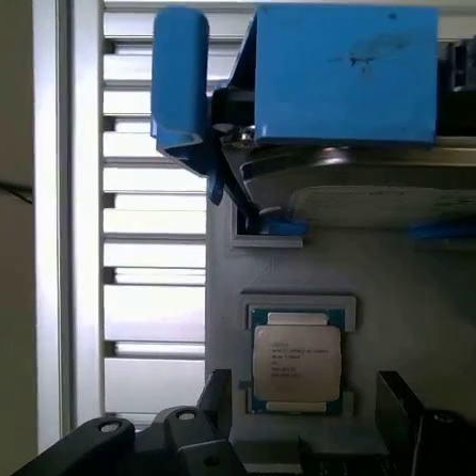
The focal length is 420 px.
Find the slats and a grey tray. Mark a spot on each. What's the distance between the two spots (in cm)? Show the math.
Slats: at (148, 321), depth: about 22.1 cm
Grey tray: at (432, 311), depth: about 21.0 cm
Offset in the image plane: about 14.5 cm
Depth offset = 22.1 - 21.0 = 1.1 cm
Distance = sqrt(offset in the image plane^2 + depth offset^2) = sqrt(14.5^2 + 1.1^2) = 14.5 cm
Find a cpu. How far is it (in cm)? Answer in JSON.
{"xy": [297, 363], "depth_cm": 19.7}
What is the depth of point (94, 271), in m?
0.219
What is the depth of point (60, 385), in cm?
22.0
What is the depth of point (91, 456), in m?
0.085
